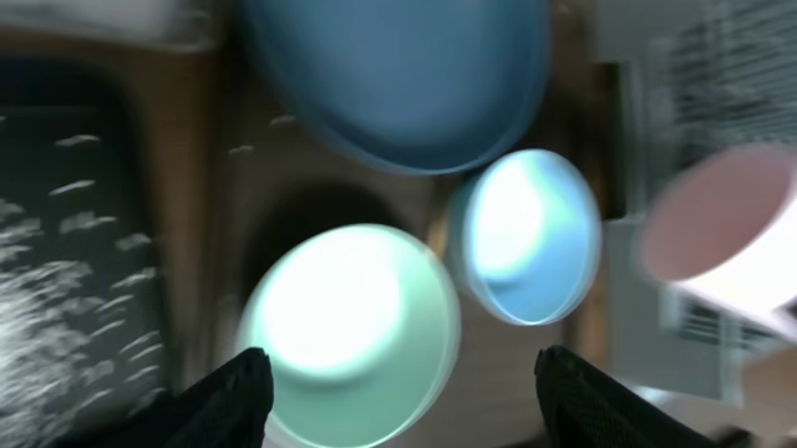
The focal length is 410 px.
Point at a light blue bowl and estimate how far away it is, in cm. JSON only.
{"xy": [524, 242], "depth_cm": 32.9}
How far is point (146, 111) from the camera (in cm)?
21.1
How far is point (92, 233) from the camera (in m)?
0.199
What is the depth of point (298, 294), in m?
0.244
